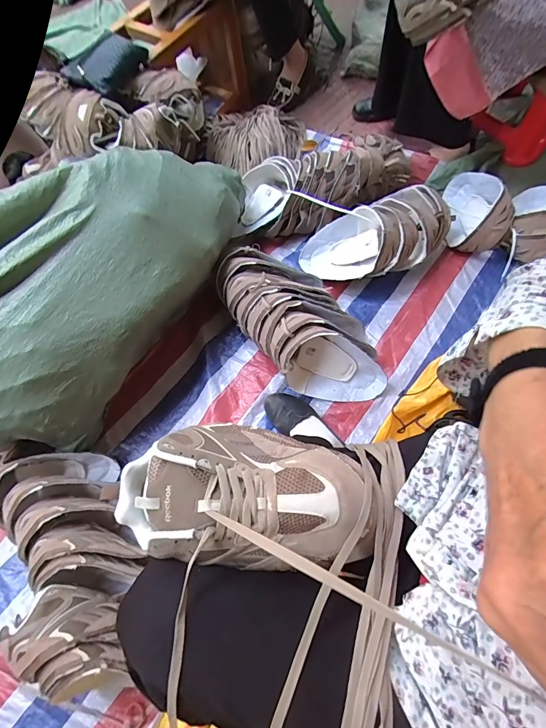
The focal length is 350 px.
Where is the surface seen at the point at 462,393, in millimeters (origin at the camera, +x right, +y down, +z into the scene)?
(183, 29, 341)

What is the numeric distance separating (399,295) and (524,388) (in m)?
0.82

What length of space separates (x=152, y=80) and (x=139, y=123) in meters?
0.14

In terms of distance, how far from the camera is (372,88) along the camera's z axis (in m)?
1.22

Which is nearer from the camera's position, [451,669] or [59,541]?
[451,669]

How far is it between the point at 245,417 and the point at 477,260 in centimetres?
77.7

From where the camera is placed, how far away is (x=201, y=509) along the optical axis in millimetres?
333

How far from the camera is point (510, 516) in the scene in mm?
143

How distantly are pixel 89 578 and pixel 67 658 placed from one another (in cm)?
19.6

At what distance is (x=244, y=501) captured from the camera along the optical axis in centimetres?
34.0

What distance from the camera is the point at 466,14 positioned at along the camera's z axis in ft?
2.41

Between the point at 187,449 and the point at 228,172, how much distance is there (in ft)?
2.53

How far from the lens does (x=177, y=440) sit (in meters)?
0.38

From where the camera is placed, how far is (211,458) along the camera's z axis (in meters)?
0.36

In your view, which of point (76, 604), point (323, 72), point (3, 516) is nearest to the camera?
point (76, 604)

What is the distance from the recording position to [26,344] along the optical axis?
61.6 cm

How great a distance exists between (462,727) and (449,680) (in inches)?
1.21

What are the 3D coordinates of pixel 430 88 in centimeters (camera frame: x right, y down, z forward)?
(40.8, -71.5, 91.9)

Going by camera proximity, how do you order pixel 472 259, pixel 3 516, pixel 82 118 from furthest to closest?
1. pixel 472 259
2. pixel 82 118
3. pixel 3 516

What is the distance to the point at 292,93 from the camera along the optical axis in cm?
122.8

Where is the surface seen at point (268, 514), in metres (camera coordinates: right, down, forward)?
(-0.004, 0.142, 0.334)

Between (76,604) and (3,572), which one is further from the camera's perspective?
(3,572)

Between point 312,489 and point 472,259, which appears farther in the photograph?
point 472,259
